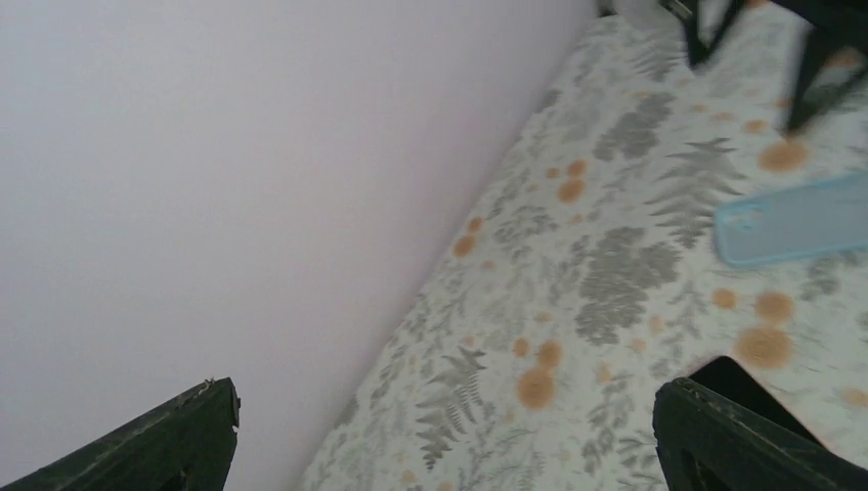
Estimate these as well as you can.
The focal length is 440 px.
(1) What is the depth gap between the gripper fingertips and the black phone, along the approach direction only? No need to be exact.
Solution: 0.23 m
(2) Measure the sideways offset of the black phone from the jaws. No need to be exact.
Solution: 0.25 m right
